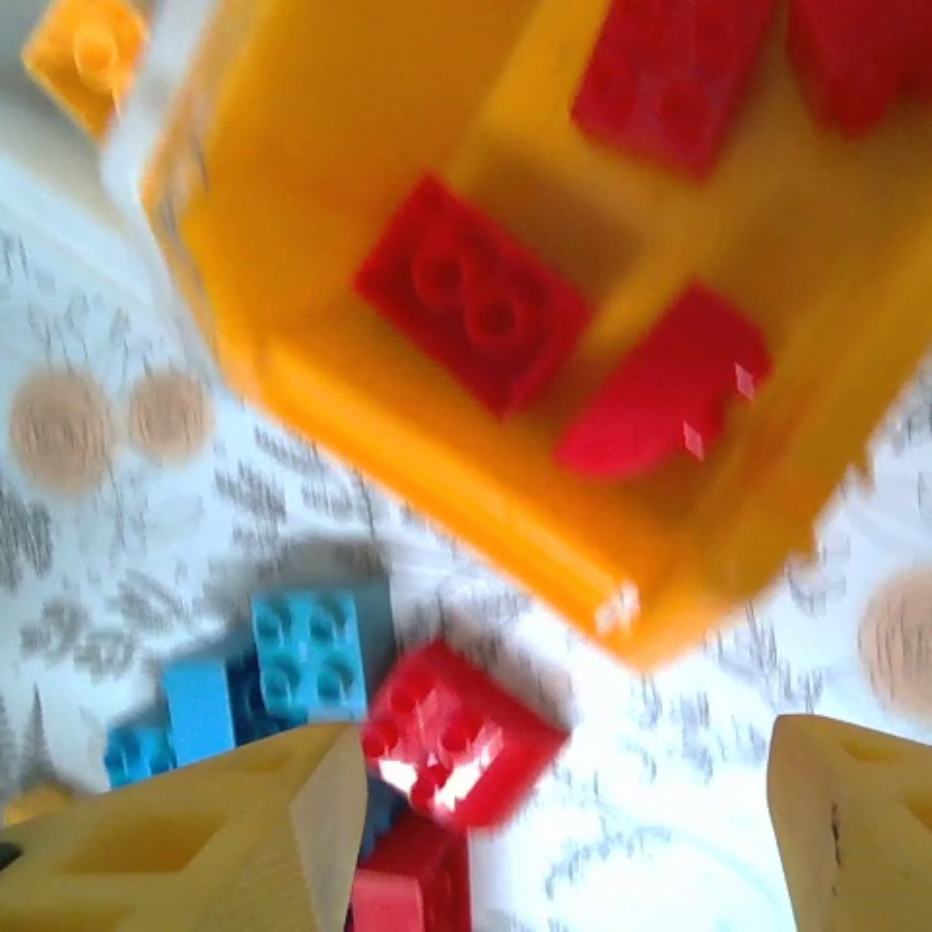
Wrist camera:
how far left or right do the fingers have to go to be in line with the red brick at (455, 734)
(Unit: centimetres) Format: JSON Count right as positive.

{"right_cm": -2.6}

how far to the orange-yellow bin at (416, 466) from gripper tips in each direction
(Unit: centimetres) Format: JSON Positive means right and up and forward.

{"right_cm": -3.0, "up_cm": 0.4, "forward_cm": 7.6}

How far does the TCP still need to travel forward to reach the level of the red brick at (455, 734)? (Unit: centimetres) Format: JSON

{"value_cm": 7.5}

